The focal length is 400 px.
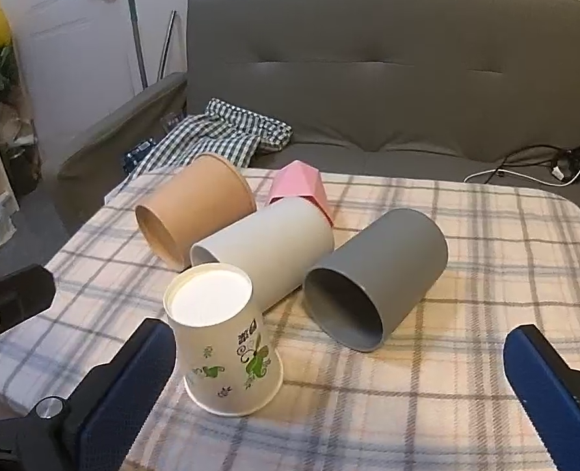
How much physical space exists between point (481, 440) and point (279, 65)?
1.007 meters

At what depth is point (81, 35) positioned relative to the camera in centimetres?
131.9

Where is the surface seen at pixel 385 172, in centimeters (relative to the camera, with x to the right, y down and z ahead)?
(22.0, -14.7, 90.4)

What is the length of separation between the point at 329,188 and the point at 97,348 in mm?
310

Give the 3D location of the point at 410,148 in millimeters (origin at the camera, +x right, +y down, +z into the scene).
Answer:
(308, -224, 981)

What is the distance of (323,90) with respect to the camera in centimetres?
99.8

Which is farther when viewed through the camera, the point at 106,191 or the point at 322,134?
the point at 322,134

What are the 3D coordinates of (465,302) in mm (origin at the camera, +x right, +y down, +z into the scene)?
(141, 56, 302)

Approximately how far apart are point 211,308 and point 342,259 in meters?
0.092

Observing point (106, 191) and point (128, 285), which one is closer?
point (128, 285)

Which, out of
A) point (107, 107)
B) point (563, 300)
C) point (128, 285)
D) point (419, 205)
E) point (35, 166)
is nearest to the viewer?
point (563, 300)

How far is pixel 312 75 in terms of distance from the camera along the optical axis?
989 mm

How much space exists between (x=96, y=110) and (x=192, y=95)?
64.0 cm

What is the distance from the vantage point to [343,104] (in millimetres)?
994

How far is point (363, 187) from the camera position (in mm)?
465

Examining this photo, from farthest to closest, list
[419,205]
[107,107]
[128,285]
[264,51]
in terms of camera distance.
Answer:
[107,107] → [264,51] → [419,205] → [128,285]

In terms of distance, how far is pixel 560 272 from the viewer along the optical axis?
311mm

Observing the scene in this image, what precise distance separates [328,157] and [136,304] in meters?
0.738

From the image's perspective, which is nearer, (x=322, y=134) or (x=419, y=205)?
(x=419, y=205)

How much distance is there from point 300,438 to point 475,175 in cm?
80.1

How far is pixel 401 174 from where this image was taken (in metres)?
0.891

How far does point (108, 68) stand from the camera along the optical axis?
1.362 metres

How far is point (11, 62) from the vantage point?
4.797 ft
